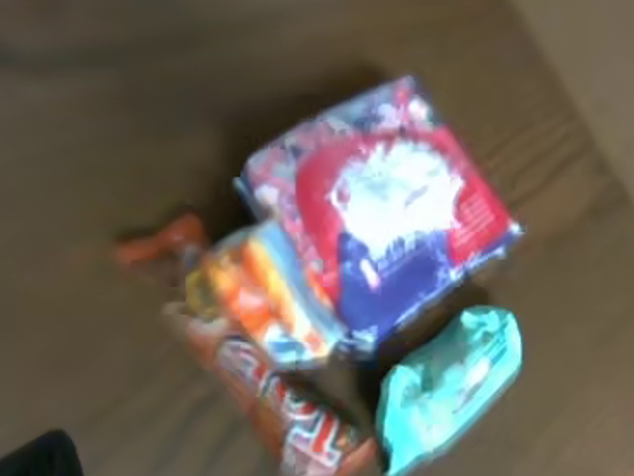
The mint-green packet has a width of 2.4 inches.
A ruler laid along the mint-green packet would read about 4.5 inches.
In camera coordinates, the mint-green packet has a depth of 12.9 inches.
